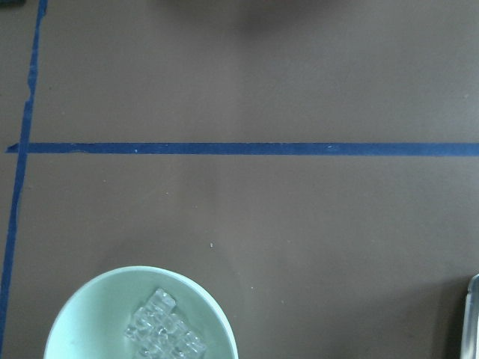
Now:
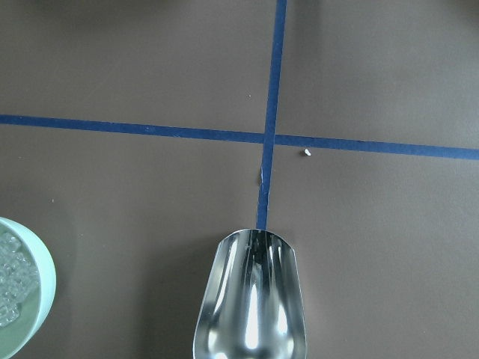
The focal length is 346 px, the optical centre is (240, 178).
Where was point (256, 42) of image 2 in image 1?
[464, 29]
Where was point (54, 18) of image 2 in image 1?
[200, 26]
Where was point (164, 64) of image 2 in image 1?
[344, 67]
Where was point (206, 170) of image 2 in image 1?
[415, 196]
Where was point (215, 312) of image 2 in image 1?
out of view
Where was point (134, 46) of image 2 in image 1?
[303, 49]
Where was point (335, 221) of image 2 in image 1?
out of view
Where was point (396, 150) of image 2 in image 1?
out of view
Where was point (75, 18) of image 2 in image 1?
[227, 23]
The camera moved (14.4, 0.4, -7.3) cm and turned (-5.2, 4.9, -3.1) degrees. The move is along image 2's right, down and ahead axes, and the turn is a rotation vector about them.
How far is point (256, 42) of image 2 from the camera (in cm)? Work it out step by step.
In image 1: (464, 29)
Lens distortion: small
Corrected for the turn = (464, 29) rotated by (5.2, -4.9, 3.1) degrees = (441, 11)
Shift in x = 441 - 256 = 185 px
Pixels from centre = 441 - 240 = 201 px
Depth = (focal length * move right - pixels from centre * move ahead) / shift = (346 * 14.4 - 201 * (-7.3)) / 185 = (4982.4 - (-1467.3)) / 185 = 6449.7 / 185 = 34.9 cm
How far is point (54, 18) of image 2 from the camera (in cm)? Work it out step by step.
In image 1: (200, 26)
Lens distortion: small
Corrected for the turn = (200, 26) rotated by (5.2, -4.9, 3.1) degrees = (177, -18)
Shift in x = 177 - 54 = 123 px
Pixels from centre = 177 - 240 = -63 px
Depth = (focal length * move right - pixels from centre * move ahead) / shift = (346 * 14.4 - (-63) * (-7.3)) / 123 = (4982.4 - 459.9) / 123 = 4522.5 / 123 = 36.8 cm
